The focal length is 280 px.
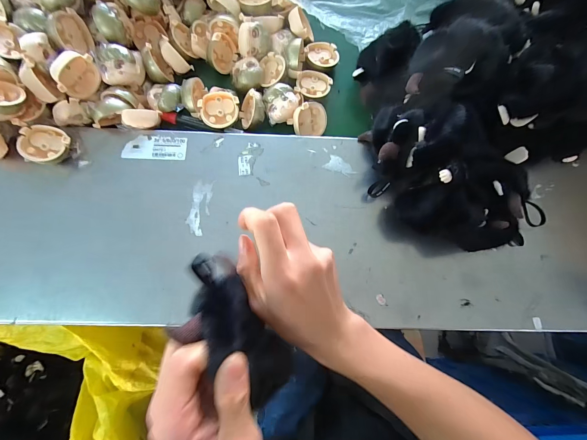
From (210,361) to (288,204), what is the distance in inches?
5.09

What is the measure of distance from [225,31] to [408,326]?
45.8cm

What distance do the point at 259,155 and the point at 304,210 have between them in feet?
0.31

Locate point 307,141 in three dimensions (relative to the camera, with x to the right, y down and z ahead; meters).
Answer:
(0.018, -0.103, 0.363)

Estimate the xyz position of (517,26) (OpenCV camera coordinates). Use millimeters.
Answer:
(253, -219, 313)

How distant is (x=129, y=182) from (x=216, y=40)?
22.0cm

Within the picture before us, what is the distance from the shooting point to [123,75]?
1.129 ft

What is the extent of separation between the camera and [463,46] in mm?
310

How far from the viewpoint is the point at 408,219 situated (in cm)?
30.1

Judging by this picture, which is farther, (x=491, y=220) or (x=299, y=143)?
(x=299, y=143)

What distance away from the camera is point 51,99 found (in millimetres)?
335

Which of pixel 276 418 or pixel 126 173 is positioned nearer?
pixel 126 173

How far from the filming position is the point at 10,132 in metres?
0.33

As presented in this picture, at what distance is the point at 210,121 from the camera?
14.37 inches

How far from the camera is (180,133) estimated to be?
0.36 m

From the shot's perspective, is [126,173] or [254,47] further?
[254,47]

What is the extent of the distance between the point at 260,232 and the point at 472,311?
0.28 metres

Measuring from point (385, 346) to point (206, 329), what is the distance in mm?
167

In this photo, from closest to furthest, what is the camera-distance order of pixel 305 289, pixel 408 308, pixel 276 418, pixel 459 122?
pixel 305 289
pixel 459 122
pixel 408 308
pixel 276 418

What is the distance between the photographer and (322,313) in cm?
22.6

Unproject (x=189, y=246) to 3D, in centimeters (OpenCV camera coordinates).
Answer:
(-12.3, 3.2, 32.9)

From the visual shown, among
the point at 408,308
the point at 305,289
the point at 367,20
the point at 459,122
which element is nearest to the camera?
the point at 305,289

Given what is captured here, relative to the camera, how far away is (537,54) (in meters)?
0.30
